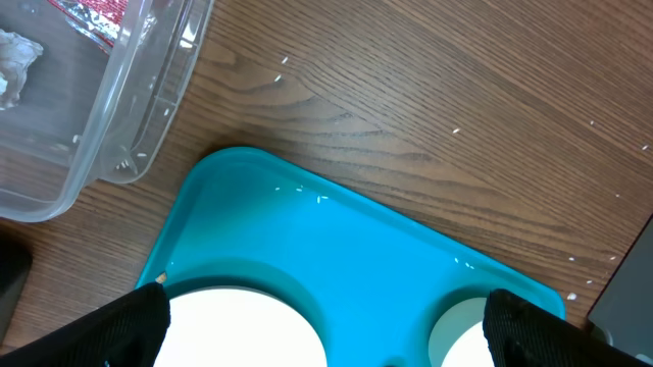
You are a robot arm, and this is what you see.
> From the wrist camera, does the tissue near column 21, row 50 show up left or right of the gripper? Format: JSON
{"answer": "left"}
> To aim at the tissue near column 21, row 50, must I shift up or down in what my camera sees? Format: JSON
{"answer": "up"}
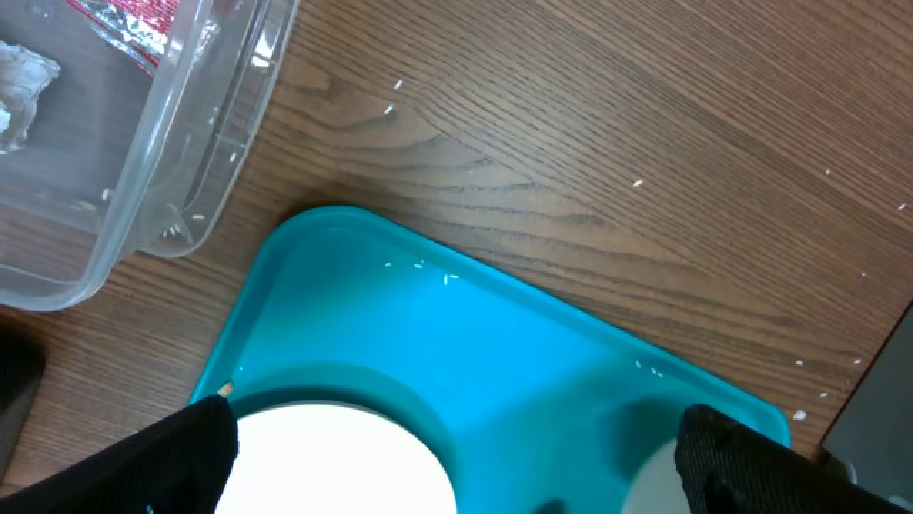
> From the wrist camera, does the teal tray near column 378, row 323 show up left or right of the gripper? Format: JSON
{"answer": "left"}
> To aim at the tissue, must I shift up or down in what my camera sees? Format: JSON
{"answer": "up"}
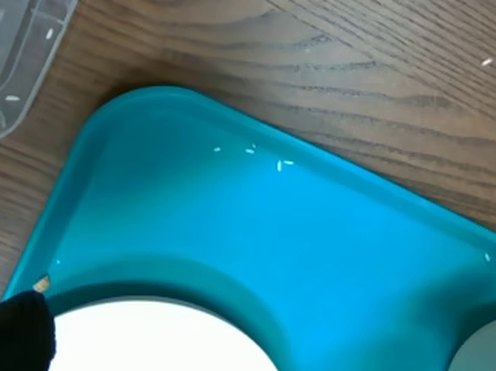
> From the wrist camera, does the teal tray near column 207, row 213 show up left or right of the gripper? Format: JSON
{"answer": "left"}
